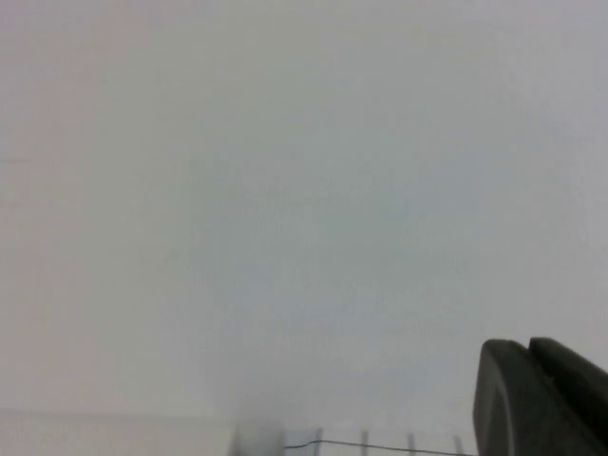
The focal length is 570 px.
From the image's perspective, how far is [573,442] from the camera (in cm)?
7.5

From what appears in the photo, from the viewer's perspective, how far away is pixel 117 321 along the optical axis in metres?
0.593

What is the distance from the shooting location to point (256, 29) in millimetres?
506

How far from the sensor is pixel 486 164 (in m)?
0.542

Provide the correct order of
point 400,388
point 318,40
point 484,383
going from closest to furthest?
1. point 484,383
2. point 318,40
3. point 400,388

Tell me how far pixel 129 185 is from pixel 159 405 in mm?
241

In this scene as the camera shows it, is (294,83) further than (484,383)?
Yes

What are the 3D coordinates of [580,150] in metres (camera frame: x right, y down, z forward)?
(0.259, -0.079, 0.535)

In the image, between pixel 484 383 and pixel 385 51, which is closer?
pixel 484 383

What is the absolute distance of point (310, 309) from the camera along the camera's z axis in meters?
0.587

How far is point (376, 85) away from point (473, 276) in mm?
212

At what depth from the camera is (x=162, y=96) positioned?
1.723ft

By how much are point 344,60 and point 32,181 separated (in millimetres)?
315

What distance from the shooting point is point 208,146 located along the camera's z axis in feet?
1.770

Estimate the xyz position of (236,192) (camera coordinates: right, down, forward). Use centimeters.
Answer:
(-6.2, -4.2, 55.2)

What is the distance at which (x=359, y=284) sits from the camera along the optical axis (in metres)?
0.579

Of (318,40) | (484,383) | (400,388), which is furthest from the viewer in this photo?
(400,388)

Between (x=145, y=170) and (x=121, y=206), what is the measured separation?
4.5 centimetres

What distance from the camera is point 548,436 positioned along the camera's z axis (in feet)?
0.252

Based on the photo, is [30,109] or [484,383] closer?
[484,383]

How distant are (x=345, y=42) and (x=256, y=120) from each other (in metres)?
0.106

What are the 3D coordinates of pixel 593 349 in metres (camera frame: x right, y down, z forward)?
(0.300, 0.116, 0.593)

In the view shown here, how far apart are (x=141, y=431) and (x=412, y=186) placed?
0.387m
